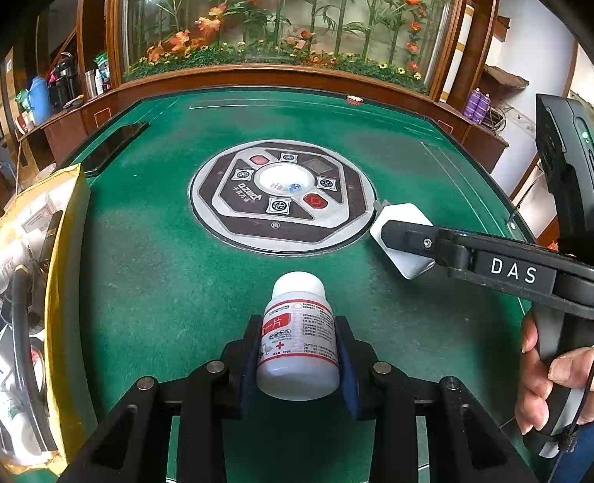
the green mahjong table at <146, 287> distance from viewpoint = 146 millimetres.
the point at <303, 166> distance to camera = 262 millimetres.
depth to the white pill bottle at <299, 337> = 87 millimetres.
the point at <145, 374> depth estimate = 107 millimetres.
